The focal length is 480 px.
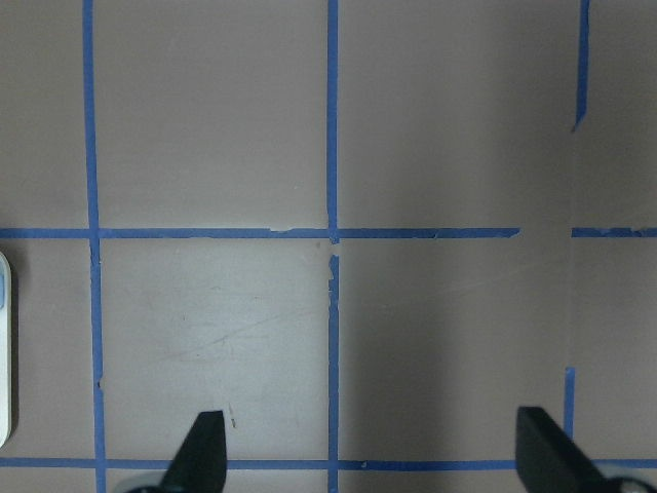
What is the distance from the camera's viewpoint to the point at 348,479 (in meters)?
0.490

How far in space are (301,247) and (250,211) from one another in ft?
0.202

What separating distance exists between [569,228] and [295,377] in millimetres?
312

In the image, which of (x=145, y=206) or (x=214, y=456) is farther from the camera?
(x=145, y=206)

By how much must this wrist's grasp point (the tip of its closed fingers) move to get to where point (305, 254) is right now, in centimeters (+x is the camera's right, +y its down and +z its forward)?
(-3.8, -5.2, 31.6)

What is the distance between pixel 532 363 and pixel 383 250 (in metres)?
0.190

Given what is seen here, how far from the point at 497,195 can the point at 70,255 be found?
16.96 inches

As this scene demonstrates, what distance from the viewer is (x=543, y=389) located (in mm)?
483

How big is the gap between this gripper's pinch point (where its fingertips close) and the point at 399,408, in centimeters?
34.7

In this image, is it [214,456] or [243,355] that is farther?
[243,355]

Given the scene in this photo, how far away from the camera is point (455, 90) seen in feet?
1.528

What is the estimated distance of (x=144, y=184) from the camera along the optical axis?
1.553 ft

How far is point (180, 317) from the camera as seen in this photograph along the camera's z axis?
1.580 ft

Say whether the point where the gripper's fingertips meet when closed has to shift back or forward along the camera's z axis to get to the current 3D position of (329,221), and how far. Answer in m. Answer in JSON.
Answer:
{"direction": "forward", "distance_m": 0.314}

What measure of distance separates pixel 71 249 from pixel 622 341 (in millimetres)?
563

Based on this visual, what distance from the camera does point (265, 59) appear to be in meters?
0.465

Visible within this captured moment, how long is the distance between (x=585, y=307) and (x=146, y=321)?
0.443m

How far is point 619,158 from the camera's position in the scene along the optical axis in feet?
1.537

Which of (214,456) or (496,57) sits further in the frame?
(496,57)

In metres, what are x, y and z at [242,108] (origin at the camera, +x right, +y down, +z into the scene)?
(-0.087, -0.138, 0.468)

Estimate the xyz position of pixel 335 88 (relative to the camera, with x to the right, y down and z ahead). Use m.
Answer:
(0.004, -0.156, 0.466)

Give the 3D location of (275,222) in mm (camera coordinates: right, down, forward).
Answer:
(-56, -26, 475)

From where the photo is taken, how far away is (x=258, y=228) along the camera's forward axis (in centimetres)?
47.6

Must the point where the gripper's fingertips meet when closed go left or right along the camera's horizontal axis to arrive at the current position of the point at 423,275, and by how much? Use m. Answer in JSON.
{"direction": "right", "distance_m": 0.080}

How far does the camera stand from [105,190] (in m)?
0.474
